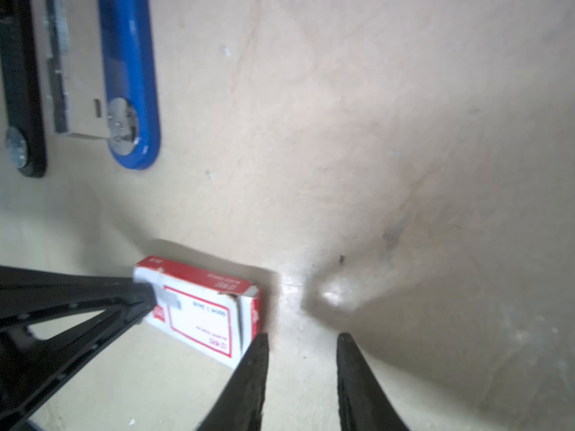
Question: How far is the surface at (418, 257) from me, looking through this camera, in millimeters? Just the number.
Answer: 85

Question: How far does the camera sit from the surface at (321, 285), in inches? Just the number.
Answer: 4.1

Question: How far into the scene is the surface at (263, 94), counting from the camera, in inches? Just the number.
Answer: 4.1

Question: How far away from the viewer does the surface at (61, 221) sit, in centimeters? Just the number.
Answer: 20.1

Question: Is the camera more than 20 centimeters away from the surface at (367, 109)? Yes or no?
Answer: No.

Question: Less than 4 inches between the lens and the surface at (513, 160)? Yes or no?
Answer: Yes.

